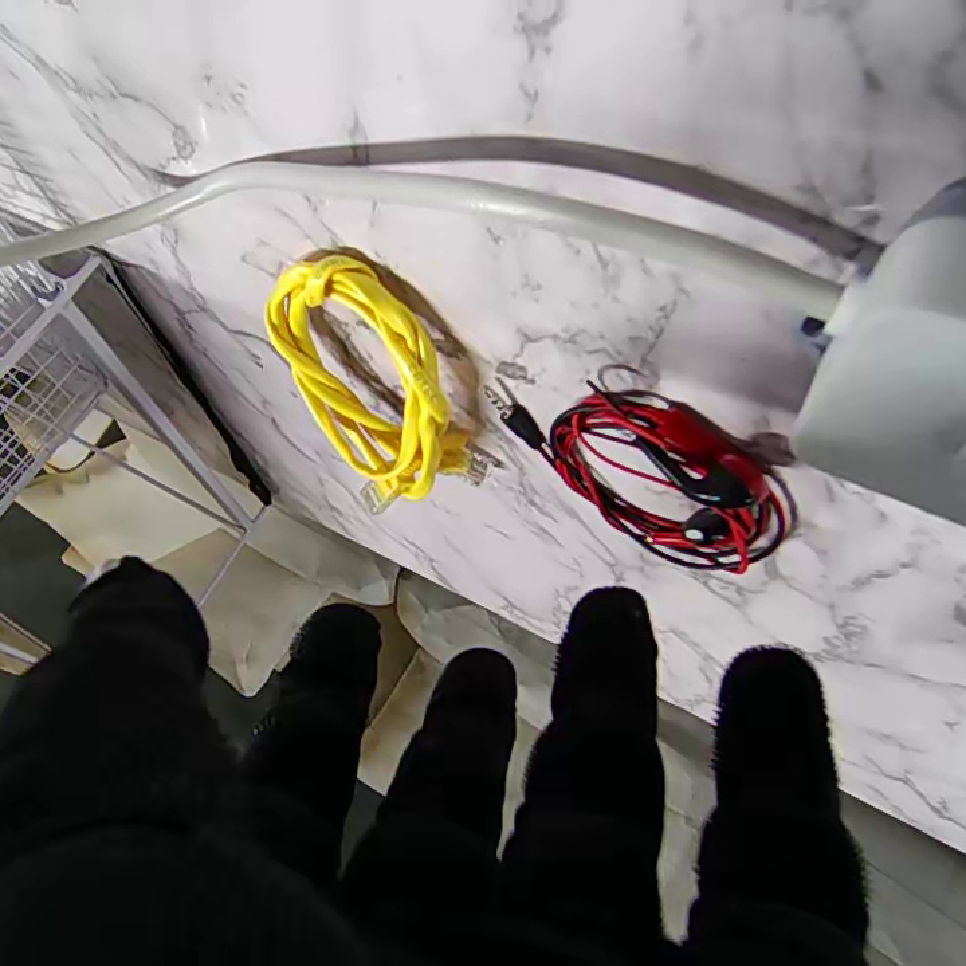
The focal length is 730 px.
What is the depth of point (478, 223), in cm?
18.1
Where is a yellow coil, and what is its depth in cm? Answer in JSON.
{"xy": [408, 451], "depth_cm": 26.0}
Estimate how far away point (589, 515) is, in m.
0.286
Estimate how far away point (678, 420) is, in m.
0.198
